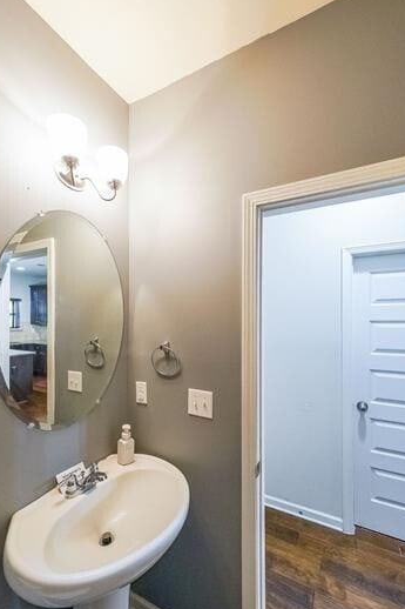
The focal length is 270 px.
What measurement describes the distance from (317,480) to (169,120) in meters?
2.60

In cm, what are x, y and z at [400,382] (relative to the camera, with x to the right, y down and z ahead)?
(140, 55, 192)

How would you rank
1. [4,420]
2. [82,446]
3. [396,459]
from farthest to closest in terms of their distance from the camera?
1. [396,459]
2. [82,446]
3. [4,420]

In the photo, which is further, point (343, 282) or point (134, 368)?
point (343, 282)

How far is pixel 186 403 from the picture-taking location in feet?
4.13

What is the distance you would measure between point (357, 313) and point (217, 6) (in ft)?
6.30

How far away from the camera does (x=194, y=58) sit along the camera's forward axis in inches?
49.0

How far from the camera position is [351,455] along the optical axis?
6.59 ft

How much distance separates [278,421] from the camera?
2294 mm

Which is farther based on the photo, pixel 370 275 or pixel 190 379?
pixel 370 275

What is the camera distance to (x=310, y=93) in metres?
1.04

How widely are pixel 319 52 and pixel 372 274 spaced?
1.47 m

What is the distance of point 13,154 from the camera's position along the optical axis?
37.9 inches

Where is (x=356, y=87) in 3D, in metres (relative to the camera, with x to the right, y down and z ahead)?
(0.54, -0.75, 0.97)

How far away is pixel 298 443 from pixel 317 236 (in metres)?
1.65

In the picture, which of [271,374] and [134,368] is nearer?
[134,368]

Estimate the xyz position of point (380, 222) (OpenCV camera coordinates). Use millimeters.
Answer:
(1253, -570, 1930)

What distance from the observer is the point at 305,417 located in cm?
217

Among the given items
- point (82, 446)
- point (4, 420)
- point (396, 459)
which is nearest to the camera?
point (4, 420)

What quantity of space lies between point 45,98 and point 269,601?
104 inches

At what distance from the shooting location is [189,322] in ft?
4.14

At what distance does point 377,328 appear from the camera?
2.01 meters

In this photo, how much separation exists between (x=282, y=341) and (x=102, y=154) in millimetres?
1840
